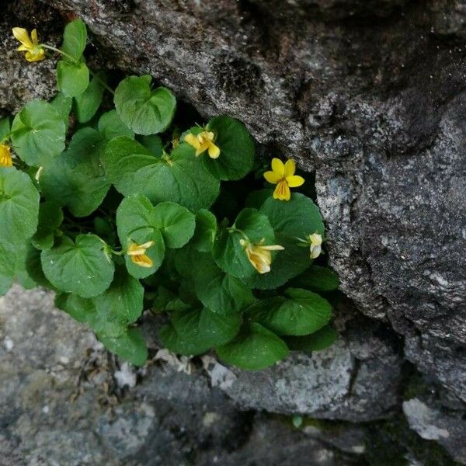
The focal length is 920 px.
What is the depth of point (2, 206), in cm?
47.4
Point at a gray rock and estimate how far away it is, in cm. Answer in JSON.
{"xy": [322, 380], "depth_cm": 58.2}
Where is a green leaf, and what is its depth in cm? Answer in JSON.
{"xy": [159, 175], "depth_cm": 47.3}
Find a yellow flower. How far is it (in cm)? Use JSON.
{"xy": [259, 254], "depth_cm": 45.2}
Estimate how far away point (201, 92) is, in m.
0.460
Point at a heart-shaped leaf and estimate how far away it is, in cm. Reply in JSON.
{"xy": [78, 266], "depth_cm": 49.4}
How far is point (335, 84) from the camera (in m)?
0.417
